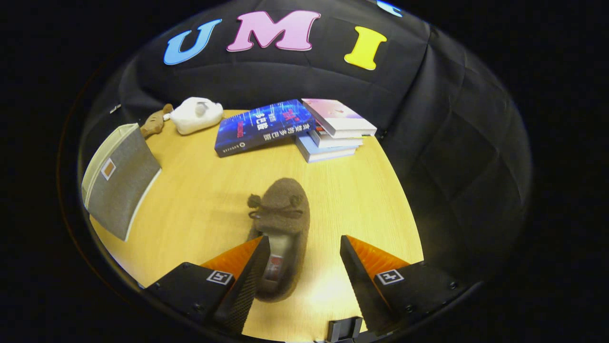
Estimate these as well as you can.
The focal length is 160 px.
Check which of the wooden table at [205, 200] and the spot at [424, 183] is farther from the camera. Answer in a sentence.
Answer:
Out of the wooden table at [205, 200] and the spot at [424, 183], the one further from the camera is the spot at [424, 183].
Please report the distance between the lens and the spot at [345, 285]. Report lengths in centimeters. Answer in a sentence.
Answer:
The estimated depth of the spot at [345, 285] from the camera is 20.1 cm.
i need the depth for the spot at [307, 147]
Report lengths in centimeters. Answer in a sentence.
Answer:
From the lens, the spot at [307, 147] is about 39.4 cm away.
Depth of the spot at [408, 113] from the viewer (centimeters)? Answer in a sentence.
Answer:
Looking through the camera, the spot at [408, 113] is about 65.4 cm away.
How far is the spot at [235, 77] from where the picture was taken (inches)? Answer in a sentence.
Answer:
Measured from the camera, the spot at [235, 77] is 19.1 in away.
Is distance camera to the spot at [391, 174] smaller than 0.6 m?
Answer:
yes
